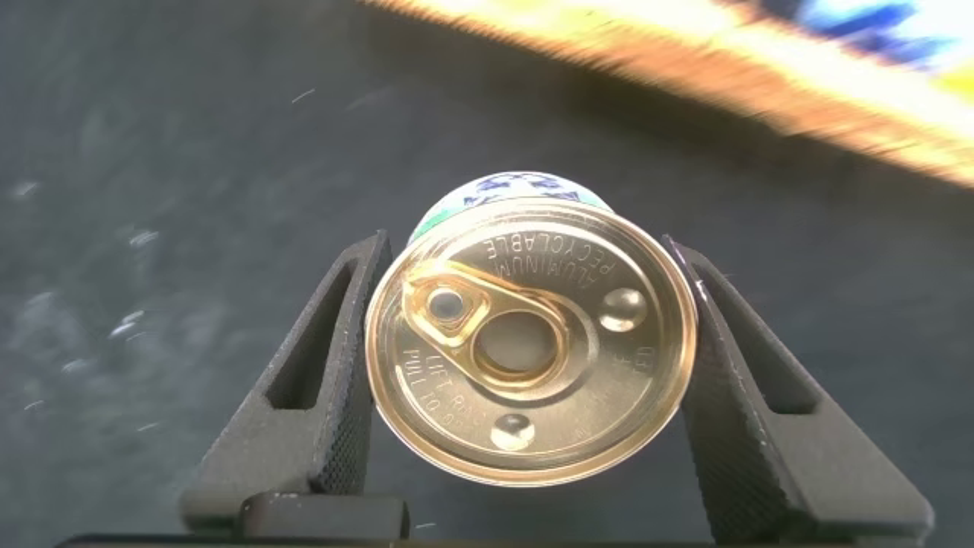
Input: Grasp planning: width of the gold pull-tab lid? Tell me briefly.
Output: I'd put it at 6.4 cm.
